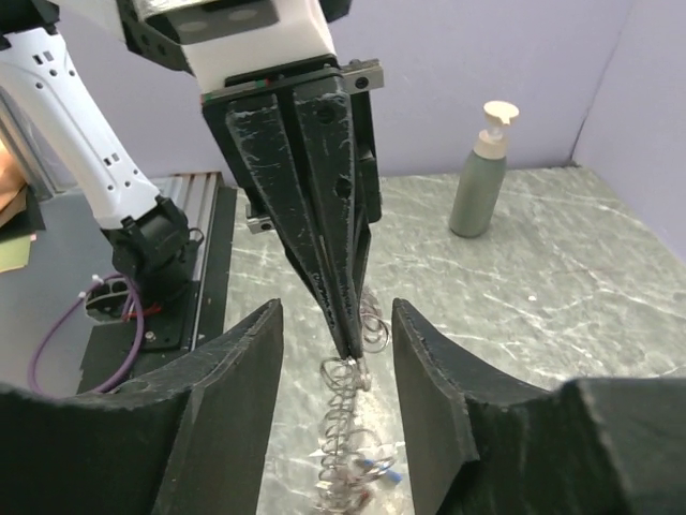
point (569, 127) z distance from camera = 84.5 centimeters
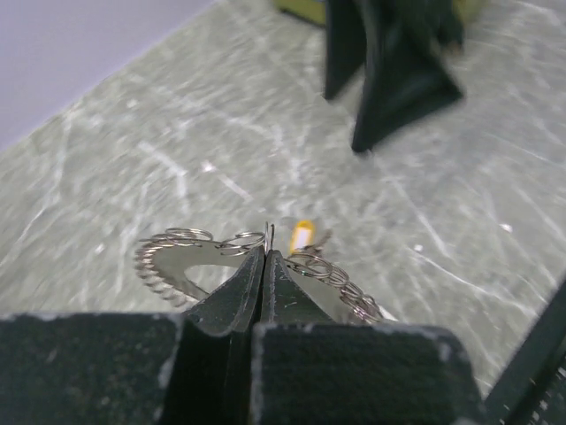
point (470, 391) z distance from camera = 3.0 centimeters
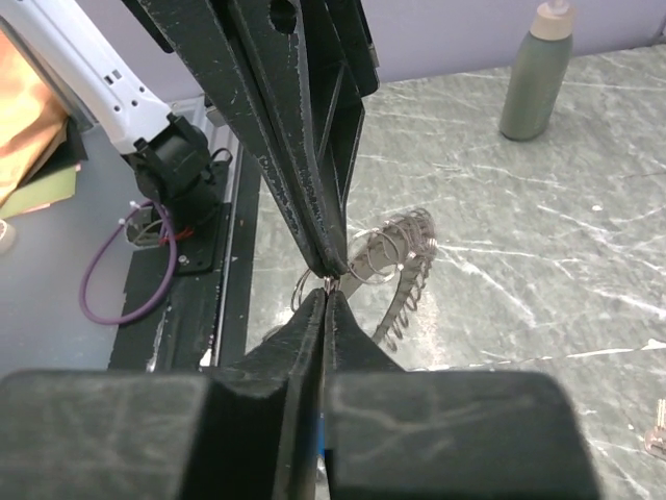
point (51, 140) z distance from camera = 69.2 centimeters
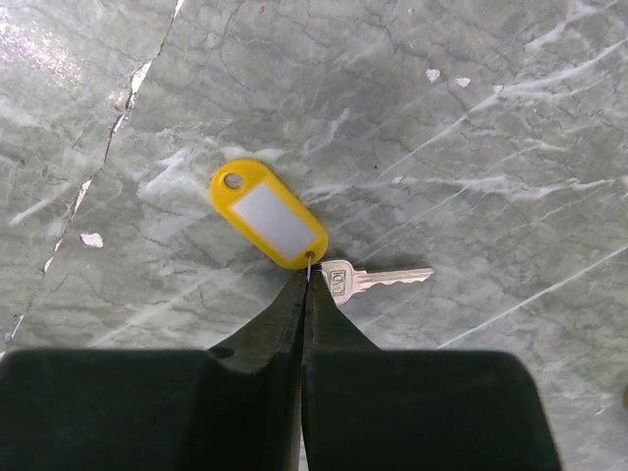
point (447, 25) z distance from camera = 11.1 centimeters
